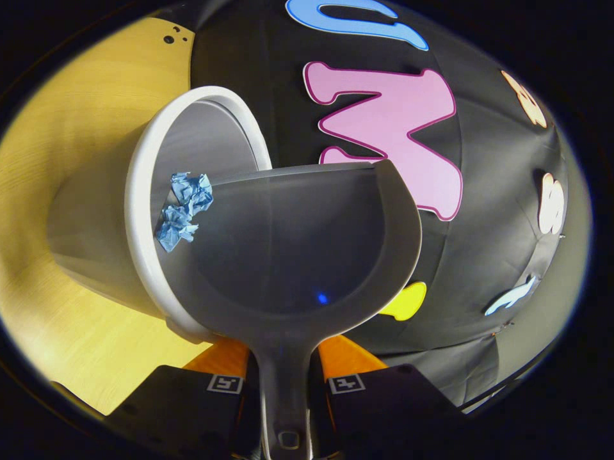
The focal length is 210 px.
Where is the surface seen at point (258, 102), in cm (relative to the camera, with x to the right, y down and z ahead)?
(-9.6, -32.8, 36.9)

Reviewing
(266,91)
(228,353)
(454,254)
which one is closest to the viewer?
(228,353)

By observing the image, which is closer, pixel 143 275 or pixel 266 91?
pixel 143 275

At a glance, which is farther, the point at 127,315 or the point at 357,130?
the point at 357,130

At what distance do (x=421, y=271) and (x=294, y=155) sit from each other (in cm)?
58.2

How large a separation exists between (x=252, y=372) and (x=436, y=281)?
30.61 inches

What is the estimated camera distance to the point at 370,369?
71 mm

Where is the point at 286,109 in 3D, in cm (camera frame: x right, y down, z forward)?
(-3.6, -30.4, 38.1)

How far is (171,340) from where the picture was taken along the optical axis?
0.983ft

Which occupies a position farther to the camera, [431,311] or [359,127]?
[431,311]

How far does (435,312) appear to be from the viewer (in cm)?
72.9

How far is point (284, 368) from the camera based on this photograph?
0.268 feet

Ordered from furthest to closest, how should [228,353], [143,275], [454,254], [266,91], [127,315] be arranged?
1. [454,254]
2. [266,91]
3. [127,315]
4. [228,353]
5. [143,275]

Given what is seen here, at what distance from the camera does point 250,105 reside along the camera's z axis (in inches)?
14.62

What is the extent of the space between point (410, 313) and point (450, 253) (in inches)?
14.37

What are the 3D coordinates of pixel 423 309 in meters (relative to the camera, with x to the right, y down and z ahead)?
(0.518, 0.381, 0.722)

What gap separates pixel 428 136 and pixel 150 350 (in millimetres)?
789

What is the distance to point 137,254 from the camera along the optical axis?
0.05 metres

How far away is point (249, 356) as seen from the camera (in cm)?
8.5

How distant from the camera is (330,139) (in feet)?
1.38

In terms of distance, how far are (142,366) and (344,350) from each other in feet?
1.31

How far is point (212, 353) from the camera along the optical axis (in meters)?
0.08

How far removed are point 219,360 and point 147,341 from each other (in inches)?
12.92
